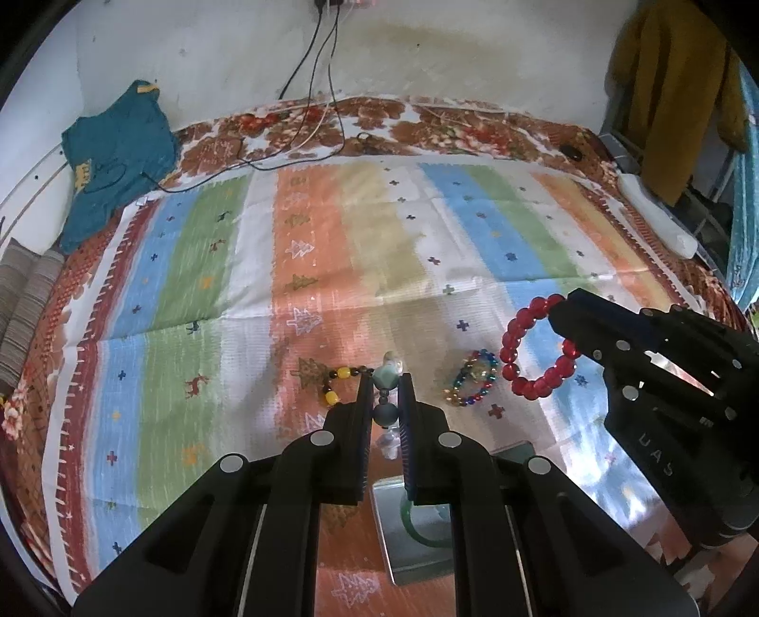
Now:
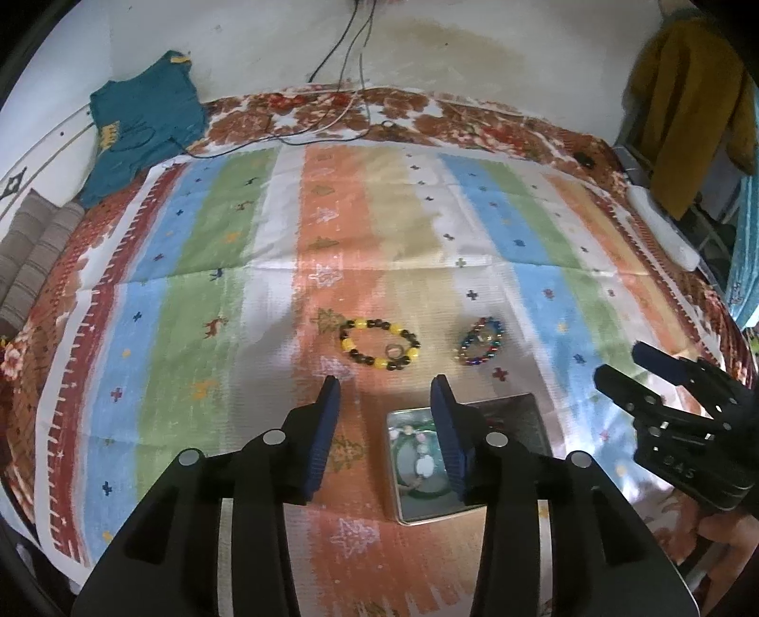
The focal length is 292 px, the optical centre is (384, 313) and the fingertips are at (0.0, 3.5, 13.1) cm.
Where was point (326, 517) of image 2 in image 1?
[326, 573]
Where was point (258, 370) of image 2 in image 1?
[243, 433]
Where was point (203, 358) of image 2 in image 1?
[189, 420]
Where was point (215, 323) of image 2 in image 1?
[197, 382]
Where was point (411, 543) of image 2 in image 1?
[412, 592]
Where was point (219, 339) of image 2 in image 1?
[203, 399]
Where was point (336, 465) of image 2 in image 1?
[330, 525]
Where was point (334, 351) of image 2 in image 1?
[318, 406]
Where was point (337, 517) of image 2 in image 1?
[337, 572]
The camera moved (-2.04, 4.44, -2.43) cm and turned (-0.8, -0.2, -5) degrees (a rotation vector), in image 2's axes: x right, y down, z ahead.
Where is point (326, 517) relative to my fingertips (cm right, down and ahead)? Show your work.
Same point in image 1: (326, 573)
Lens distortion: too large to triangulate
Depth by eye ≈ 20.3 cm
Right of the camera ≈ -5.0 cm
Down from the camera ≈ 17.6 cm
From the fingertips = (right, down, depth) − fingertips = (-5.0, 17.6, 20.3) − (0.0, 3.5, 13.1) = (-5.0, 14.1, 7.2) cm
Between the fingers? no
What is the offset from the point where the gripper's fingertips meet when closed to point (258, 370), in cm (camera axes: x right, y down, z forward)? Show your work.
Same point in image 1: (243, 433)
Lens distortion: too large to triangulate
Depth by eye ≈ 27.9 cm
Right of the camera ≈ -13.1 cm
Down from the camera ≈ 6.0 cm
From the fingertips = (right, down, depth) − fingertips = (-13.1, 6.0, 27.9) − (0.0, 3.5, 13.1) = (-13.1, 2.5, 14.8) cm
Between the fingers? no
